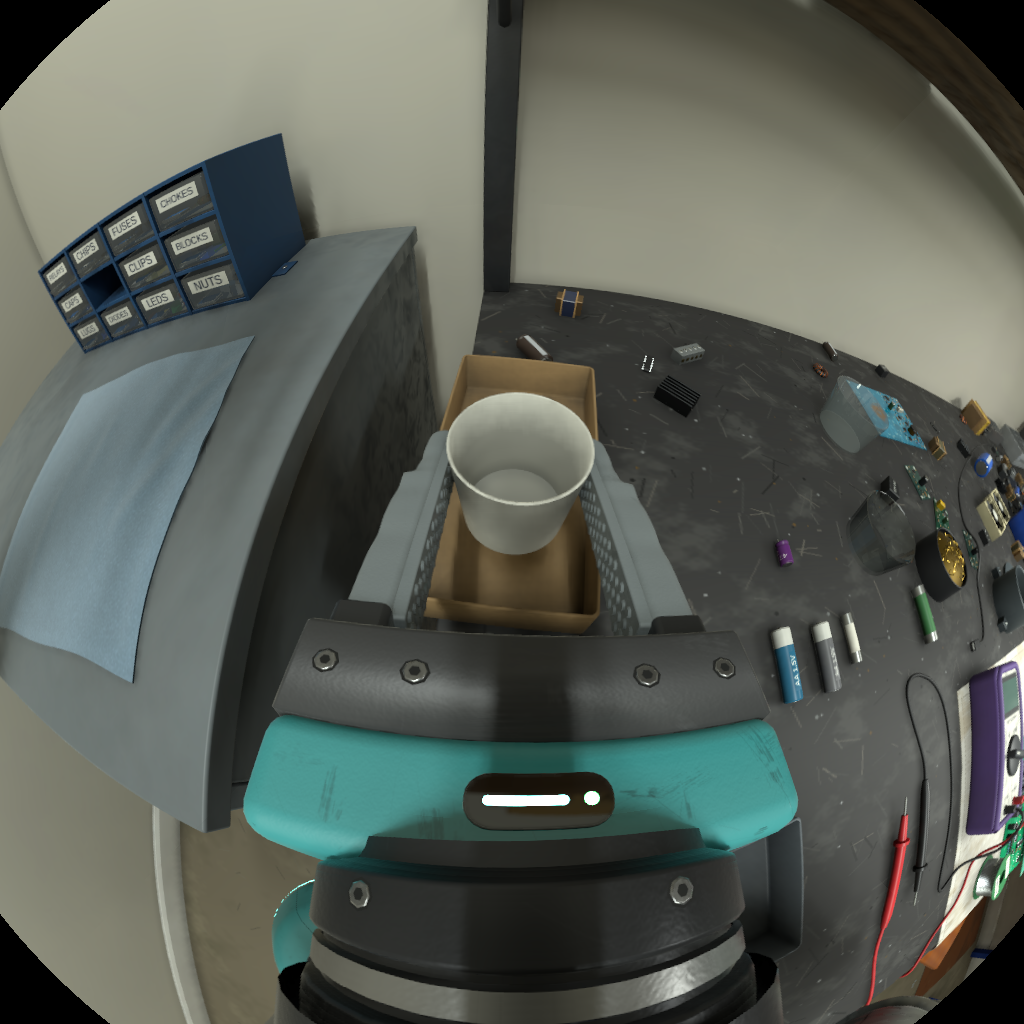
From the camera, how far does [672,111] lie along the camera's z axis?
0.23 m

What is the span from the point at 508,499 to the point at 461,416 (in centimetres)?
4.8

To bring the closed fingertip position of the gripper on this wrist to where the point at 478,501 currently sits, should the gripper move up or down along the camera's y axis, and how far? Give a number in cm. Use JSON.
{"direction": "down", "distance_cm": 2.2}

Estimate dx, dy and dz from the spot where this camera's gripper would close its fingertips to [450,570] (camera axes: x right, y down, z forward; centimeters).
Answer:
(-3.8, 6.0, 6.2)

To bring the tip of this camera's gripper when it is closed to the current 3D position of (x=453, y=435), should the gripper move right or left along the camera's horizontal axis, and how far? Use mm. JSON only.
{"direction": "left", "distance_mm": 23}

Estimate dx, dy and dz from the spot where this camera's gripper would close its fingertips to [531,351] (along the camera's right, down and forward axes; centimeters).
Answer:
(1.5, -11.3, 15.4)

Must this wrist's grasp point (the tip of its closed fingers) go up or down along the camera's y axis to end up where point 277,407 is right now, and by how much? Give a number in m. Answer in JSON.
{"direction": "up", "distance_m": 0.033}

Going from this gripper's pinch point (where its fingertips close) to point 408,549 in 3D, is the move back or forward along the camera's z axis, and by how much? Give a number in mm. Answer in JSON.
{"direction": "back", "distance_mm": 71}

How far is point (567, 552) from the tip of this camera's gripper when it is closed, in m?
0.09

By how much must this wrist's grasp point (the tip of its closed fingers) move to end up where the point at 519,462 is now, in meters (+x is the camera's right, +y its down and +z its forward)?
(0.001, 0.003, 0.013)

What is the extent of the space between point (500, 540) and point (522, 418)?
0.166 ft

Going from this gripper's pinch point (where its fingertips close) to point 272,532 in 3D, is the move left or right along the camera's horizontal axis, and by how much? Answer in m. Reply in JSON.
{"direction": "left", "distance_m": 0.117}

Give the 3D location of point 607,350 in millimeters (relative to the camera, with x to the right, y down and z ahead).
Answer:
(92, -156, 349)

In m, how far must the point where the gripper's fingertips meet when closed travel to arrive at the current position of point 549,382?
0.15

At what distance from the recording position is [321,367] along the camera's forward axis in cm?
20.6

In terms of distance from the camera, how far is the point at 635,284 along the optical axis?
42.5 centimetres

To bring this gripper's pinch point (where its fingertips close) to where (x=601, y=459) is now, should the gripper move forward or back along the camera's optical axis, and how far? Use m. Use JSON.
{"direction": "back", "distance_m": 0.021}

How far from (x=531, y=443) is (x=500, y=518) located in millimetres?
49

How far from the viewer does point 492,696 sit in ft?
0.18

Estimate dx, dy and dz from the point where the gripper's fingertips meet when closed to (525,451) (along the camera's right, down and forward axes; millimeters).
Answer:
(4, -1, 6)
